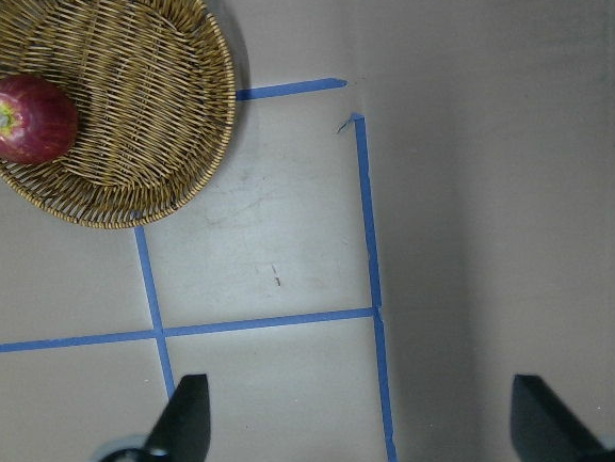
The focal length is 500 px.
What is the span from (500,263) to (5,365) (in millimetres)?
552

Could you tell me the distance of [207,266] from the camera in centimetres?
52.4

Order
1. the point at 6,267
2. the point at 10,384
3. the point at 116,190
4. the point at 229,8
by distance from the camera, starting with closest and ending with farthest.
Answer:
the point at 229,8 → the point at 116,190 → the point at 6,267 → the point at 10,384

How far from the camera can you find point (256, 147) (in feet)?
1.61

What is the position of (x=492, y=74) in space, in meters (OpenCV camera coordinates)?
(0.175, -0.148, 0.465)

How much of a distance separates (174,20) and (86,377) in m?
0.39

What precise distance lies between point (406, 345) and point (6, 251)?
43.5 cm

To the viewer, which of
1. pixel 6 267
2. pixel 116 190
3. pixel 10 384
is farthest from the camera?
pixel 10 384

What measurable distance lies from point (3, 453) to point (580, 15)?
0.78m

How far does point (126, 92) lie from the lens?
0.48 meters

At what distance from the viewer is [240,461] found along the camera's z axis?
0.58 m

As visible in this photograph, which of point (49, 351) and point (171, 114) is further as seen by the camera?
point (49, 351)

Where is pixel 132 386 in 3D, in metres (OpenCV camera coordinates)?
(-0.196, 0.174, 0.562)

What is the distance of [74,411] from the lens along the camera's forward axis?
573 mm

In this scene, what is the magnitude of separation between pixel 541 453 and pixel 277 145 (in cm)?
40.4

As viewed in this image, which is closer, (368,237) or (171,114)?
(171,114)

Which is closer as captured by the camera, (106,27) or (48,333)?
(106,27)

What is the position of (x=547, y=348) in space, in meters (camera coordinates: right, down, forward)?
(0.258, 0.126, 0.532)

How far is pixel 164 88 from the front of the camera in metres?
0.47

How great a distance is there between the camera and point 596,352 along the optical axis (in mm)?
532

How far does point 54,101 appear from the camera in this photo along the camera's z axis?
438 millimetres

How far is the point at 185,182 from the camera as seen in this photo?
1.552 feet

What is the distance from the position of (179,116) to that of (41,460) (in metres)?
0.44
